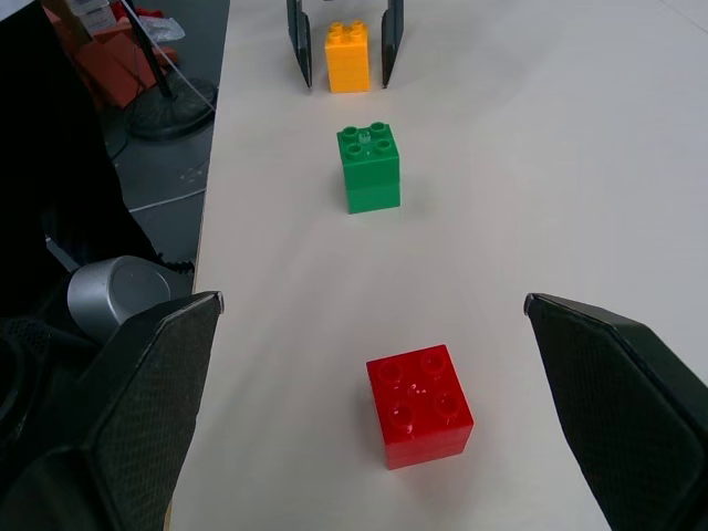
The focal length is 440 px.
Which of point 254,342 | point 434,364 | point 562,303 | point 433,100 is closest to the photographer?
point 562,303

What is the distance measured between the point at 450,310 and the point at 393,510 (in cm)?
8.9

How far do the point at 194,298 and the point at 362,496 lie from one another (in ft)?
0.37

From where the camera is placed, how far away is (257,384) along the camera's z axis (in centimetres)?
19.3

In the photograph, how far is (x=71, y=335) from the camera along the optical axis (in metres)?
0.31

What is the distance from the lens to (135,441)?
61mm

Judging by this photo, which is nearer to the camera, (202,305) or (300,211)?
(202,305)

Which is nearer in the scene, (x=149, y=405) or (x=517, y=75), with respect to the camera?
(x=149, y=405)

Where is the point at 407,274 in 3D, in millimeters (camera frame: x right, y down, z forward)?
(29, 6, 222)

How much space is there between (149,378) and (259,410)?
0.13 m

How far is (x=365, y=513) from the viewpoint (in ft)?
0.52

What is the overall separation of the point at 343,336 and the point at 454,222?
9.0 centimetres

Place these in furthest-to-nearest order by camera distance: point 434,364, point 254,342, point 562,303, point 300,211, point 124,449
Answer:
1. point 300,211
2. point 254,342
3. point 434,364
4. point 562,303
5. point 124,449

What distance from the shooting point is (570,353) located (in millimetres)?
83

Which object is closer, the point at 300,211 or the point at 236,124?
the point at 300,211

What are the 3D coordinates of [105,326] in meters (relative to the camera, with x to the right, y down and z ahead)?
(-0.193, 0.050, 0.344)

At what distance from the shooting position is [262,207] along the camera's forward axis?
266 millimetres

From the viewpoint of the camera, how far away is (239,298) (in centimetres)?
22.4

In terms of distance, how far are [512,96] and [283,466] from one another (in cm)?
28.0

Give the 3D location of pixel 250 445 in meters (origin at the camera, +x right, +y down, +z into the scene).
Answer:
(-0.040, 0.073, 0.177)

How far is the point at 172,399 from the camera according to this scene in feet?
0.24

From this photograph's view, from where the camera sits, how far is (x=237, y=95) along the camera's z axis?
355mm

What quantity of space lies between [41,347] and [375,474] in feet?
0.78
